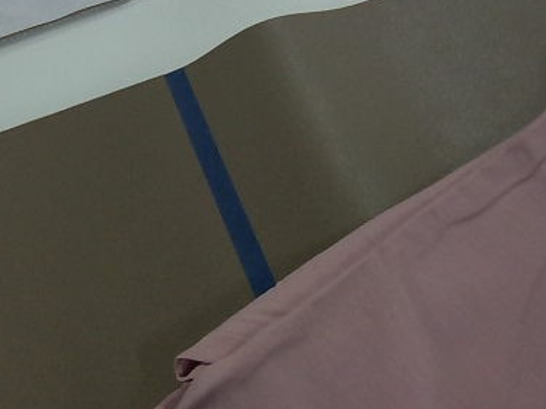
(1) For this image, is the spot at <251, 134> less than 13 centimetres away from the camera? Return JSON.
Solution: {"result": false}
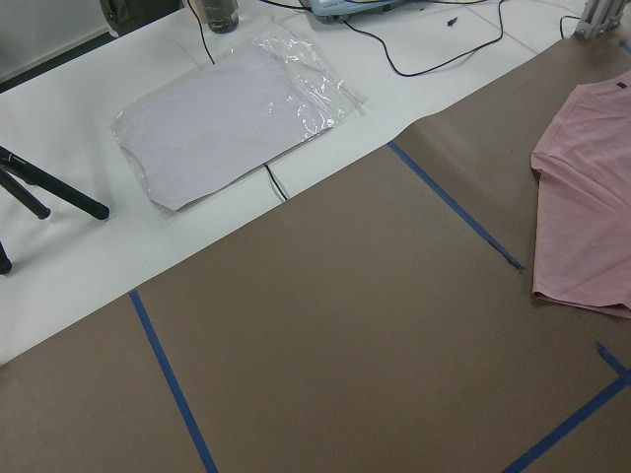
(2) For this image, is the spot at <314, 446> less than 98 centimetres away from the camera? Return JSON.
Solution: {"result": true}
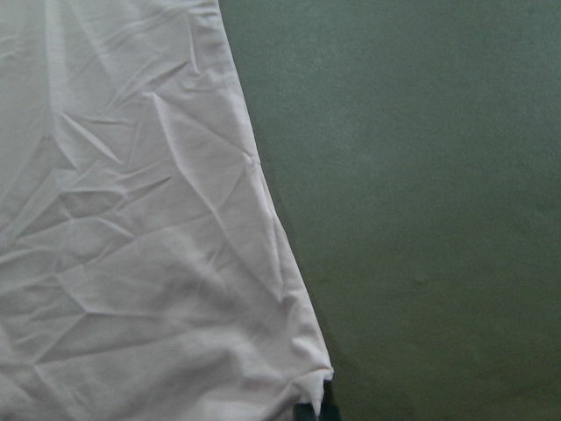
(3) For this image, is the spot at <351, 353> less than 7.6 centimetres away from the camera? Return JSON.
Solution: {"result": false}
